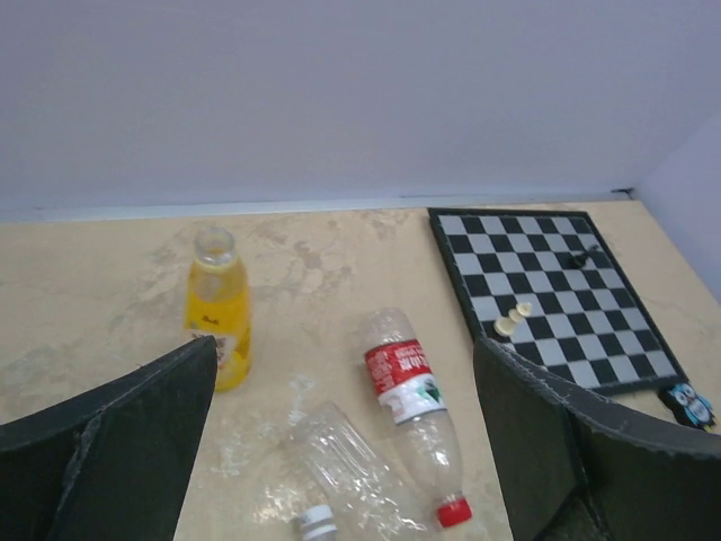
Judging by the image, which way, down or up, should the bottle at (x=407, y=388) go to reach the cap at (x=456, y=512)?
Down.
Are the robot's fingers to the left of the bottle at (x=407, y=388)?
Yes.
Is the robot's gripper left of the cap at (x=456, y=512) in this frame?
Yes.
